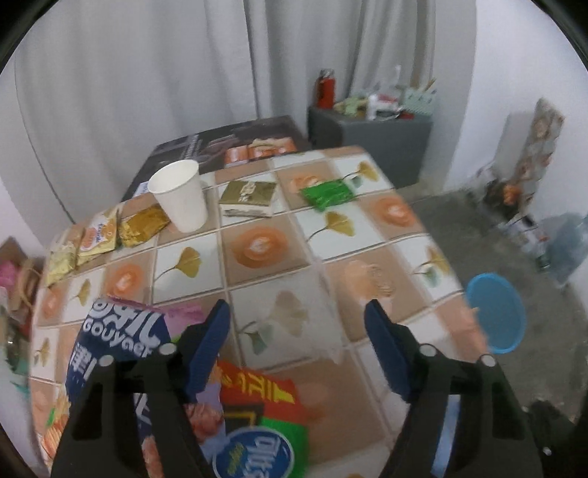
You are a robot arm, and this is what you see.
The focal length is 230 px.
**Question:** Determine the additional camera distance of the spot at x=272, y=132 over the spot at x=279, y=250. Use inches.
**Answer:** 15.7

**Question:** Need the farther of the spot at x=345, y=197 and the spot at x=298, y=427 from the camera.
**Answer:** spot at x=345, y=197

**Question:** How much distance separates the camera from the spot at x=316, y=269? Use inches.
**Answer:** 9.9

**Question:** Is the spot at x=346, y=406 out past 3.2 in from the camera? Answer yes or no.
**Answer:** yes

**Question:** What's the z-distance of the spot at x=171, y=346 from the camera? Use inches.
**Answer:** 2.8

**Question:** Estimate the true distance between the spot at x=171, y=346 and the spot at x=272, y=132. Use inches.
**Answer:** 28.0

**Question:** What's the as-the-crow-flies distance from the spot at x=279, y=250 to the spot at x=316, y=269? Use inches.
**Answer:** 2.1

